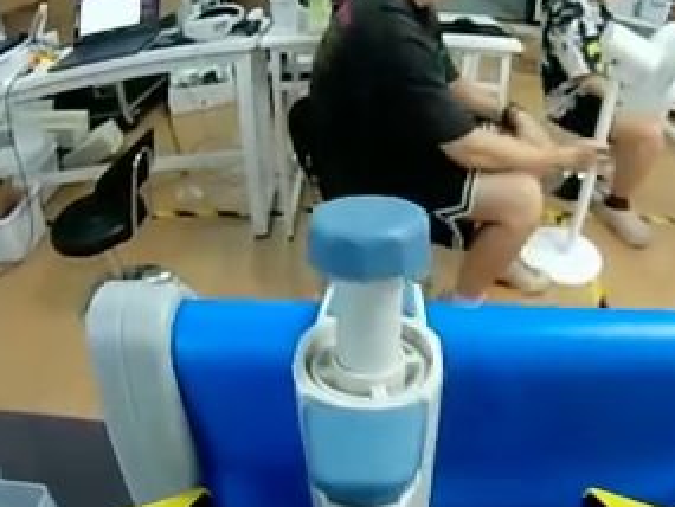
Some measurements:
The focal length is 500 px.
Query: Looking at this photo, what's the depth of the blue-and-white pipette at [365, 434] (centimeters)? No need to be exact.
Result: 7
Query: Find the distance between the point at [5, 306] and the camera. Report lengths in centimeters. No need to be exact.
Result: 167
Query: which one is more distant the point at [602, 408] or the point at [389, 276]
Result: point at [602, 408]
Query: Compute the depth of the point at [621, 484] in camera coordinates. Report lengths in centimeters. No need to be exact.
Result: 11
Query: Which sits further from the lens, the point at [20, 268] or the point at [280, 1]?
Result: point at [20, 268]
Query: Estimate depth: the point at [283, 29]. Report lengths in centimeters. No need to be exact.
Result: 147
